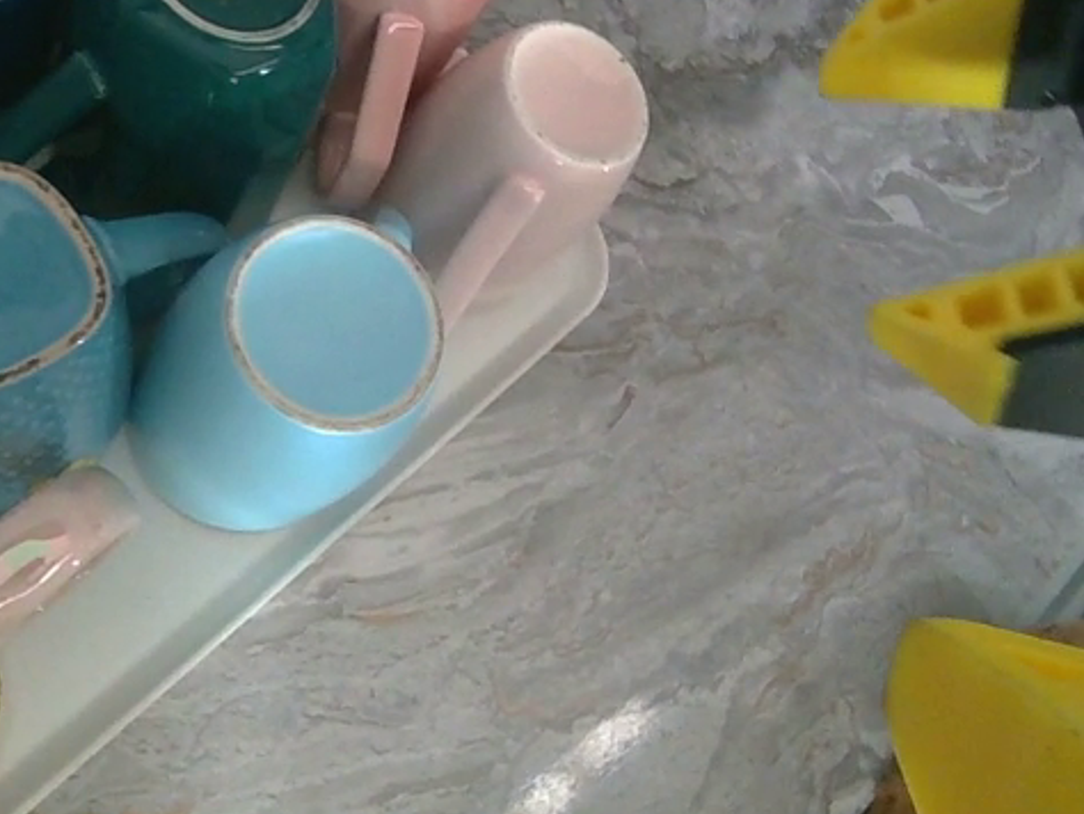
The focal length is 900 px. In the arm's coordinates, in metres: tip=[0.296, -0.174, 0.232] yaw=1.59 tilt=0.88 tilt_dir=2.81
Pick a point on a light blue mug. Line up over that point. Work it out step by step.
Light blue mug: at (287, 382)
Going straight down, the gripper lands at: (177, 673)
Error right in the picture ≈ 0.007 m
Error up in the picture ≈ 0.064 m
Picture right, in the arm's axes = (cos(yaw), sin(yaw)) = (cos(1.59), sin(1.59)) = (-0.019, 1.000)
Picture up, in the arm's axes = (-sin(yaw), cos(yaw)) = (-1.000, -0.019)
Move = error right * picture right + error up * picture up = 0.007 * (-0.019, 1.000) + 0.064 * (-1.000, -0.019) = (-0.064, 0.006) m
New position = tip + move = (0.296, -0.174) + (-0.064, 0.006) = (0.232, -0.168) m
Length of the move = sqrt((-0.064)^2 + 0.006^2) = 0.064 m
Lined up before moving (within 0.02 m)? 0.064 >= 0.02, so no
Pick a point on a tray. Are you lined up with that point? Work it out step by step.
Tray: at (165, 600)
Going straight down, the gripper lands at: (177, 673)
Error right in the picture ≈ -0.005 m
Error up in the picture ≈ 0.021 m
Picture right, in the arm's axes = (cos(yaw), sin(yaw)) = (cos(1.59), sin(1.59)) = (-0.019, 1.000)
Picture up, in the arm's axes = (-sin(yaw), cos(yaw)) = (-1.000, -0.019)
Move = error right * picture right + error up * picture up = -0.005 * (-0.019, 1.000) + 0.021 * (-1.000, -0.019) = (-0.021, -0.005) m
New position = tip + move = (0.296, -0.174) + (-0.021, -0.005) = (0.275, -0.179) m
Length of the move = sqrt((-0.021)^2 + (-0.005)^2) = 0.022 m
Lined up (within 0.02 m)? 0.022 >= 0.02, so no
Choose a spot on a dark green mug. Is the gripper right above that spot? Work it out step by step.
Dark green mug: at (204, 1)
Going straight down, the gripper lands at: (177, 673)
Error right in the picture ≈ -0.023 m, ignoring height (the point only appears right of the landing spot because of the viewpoint)
Error up in the picture ≈ 0.157 m
Picture right, in the arm's axes = (cos(yaw), sin(yaw)) = (cos(1.59), sin(1.59)) = (-0.019, 1.000)
Picture up, in the arm's axes = (-sin(yaw), cos(yaw)) = (-1.000, -0.019)
Move = error right * picture right + error up * picture up = -0.023 * (-0.019, 1.000) + 0.157 * (-1.000, -0.019) = (-0.157, -0.026) m
New position = tip + move = (0.296, -0.174) + (-0.157, -0.026) = (0.139, -0.200) m
Length of the move = sqrt((-0.157)^2 + (-0.026)^2) = 0.159 m
Lined up (within 0.02 m)? 0.159 >= 0.02, so no
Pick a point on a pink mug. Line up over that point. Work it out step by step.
Pink mug: at (515, 154)
Going straight down, the gripper lands at: (177, 673)
Error right in the picture ≈ 0.075 m
Error up in the picture ≈ 0.148 m
Picture right, in the arm's axes = (cos(yaw), sin(yaw)) = (cos(1.59), sin(1.59)) = (-0.019, 1.000)
Picture up, in the arm's axes = (-sin(yaw), cos(yaw)) = (-1.000, -0.019)
Move = error right * picture right + error up * picture up = 0.075 * (-0.019, 1.000) + 0.148 * (-1.000, -0.019) = (-0.149, 0.072) m
New position = tip + move = (0.296, -0.174) + (-0.149, 0.072) = (0.147, -0.102) m
Length of the move = sqrt((-0.149)^2 + 0.072^2) = 0.165 m
Lined up before moving (within 0.02 m)? 0.165 >= 0.02, so no
